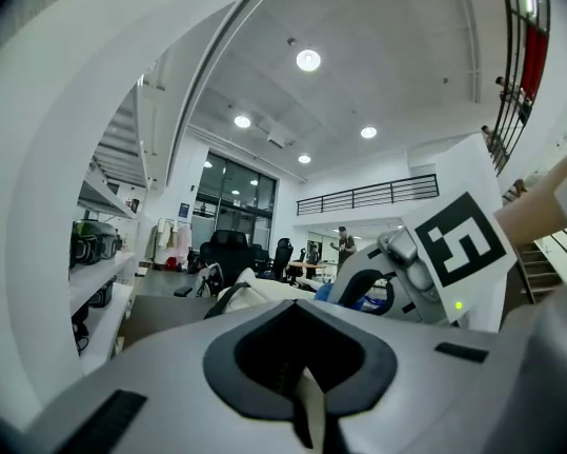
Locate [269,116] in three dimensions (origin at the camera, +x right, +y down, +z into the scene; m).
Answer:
(-0.546, -4.071, 5.125)

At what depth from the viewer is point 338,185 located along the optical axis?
6.459 m

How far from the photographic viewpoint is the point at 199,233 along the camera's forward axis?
5200 mm

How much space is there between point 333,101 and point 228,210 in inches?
211.65

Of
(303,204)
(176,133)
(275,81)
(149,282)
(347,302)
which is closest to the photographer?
(347,302)

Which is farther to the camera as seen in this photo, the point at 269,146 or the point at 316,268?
the point at 269,146

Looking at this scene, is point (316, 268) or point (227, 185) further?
point (227, 185)

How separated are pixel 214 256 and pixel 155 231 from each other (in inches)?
163.04

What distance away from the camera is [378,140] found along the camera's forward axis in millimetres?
5203

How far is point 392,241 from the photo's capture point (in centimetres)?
12.3

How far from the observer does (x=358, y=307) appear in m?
0.183

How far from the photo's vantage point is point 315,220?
6.904 metres

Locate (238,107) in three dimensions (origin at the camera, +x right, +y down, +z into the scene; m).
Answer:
(-1.666, -4.227, 4.767)

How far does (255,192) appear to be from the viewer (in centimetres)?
679.1

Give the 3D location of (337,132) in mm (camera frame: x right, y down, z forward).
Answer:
(2055, -3690, 5386)

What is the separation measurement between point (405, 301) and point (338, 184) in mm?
7002

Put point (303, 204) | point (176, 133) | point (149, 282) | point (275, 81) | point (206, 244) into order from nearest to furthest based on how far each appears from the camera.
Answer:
point (206, 244)
point (176, 133)
point (149, 282)
point (275, 81)
point (303, 204)

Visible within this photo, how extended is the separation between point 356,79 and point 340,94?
69.6 cm

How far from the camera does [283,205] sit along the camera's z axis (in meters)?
7.330

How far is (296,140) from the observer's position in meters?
6.150

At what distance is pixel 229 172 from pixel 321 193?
4.086m

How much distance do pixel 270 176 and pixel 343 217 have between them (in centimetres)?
373.6
